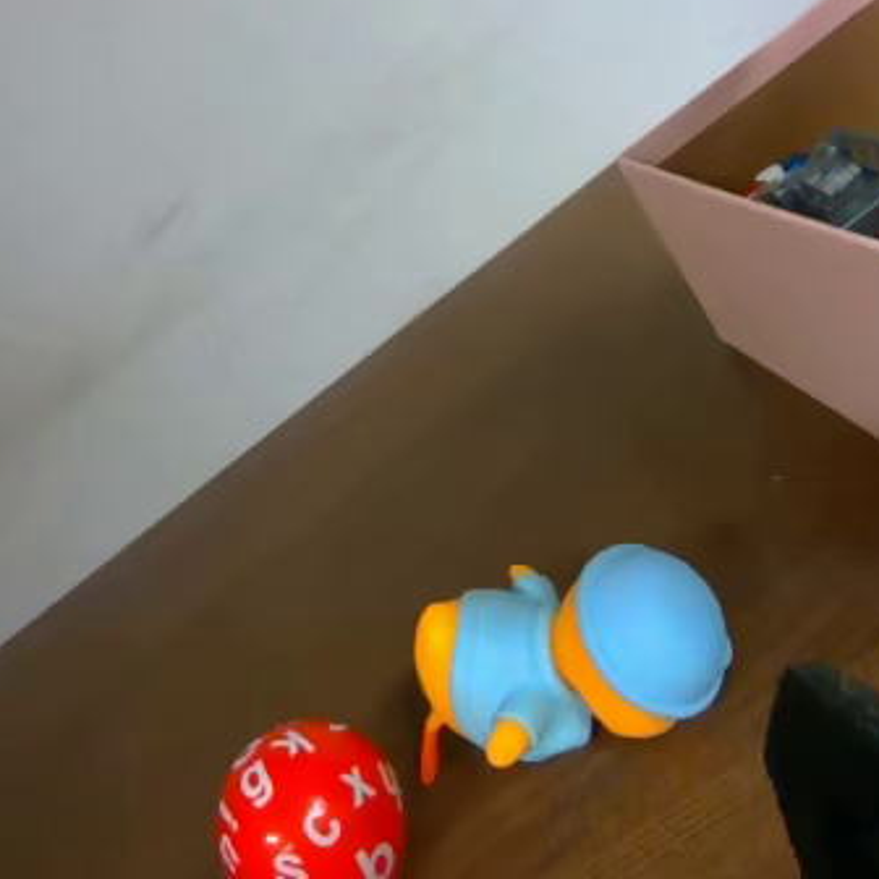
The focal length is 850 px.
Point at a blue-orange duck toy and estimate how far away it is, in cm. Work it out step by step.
Position in the image: (537, 665)
Endpoints: (421, 685), (723, 622)
Apparent span = √((723 - 421)² + (685 - 622)²) = 309 px
Physical span ≈ 10.3 cm
Distance = focal length × physical span / apparent span = 850 × 10.3 / 309 = 28.3 cm
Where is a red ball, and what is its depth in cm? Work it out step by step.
Position in the image: (310, 796)
Endpoints: (223, 799), (401, 799)
Apparent span = 401 - 223 = 178 px
Physical span ≈ 5.8 cm
Distance = focal length × physical span / apparent span = 850 × 5.8 / 178 = 27.7 cm
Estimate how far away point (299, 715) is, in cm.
39.0
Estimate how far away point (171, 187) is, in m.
0.570
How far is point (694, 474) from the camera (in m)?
0.342
